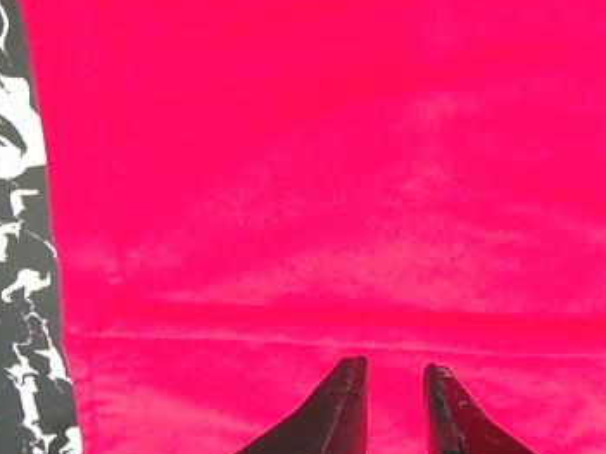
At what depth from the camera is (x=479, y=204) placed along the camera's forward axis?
0.231 meters

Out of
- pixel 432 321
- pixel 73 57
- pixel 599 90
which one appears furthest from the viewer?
pixel 432 321

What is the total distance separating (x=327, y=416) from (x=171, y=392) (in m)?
0.190

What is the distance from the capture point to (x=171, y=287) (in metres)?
0.262

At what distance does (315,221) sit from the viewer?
24.3cm

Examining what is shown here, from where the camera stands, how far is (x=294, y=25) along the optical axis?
0.216m

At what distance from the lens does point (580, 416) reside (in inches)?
10.35

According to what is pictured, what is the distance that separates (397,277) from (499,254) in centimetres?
3.8

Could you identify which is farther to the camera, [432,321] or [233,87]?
[432,321]

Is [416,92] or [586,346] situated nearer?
[416,92]

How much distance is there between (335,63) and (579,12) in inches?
3.01

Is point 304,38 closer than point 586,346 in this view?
Yes

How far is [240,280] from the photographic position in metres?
0.257

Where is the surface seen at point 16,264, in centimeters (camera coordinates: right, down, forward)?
(-10.7, 1.5, 27.2)

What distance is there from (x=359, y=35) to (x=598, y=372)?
6.23 inches

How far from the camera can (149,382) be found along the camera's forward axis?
0.923 feet

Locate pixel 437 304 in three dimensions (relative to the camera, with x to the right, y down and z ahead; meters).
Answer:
(0.051, 0.029, 0.250)

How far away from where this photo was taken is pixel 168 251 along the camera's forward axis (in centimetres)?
25.6

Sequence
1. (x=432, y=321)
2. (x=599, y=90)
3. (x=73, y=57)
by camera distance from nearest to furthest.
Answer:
(x=599, y=90) → (x=73, y=57) → (x=432, y=321)

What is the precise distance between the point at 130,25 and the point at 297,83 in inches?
2.12

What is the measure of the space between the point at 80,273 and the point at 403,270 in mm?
121

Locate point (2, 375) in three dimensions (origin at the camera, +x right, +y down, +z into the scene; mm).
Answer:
(-125, 63, 298)

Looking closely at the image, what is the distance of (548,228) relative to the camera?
230 millimetres
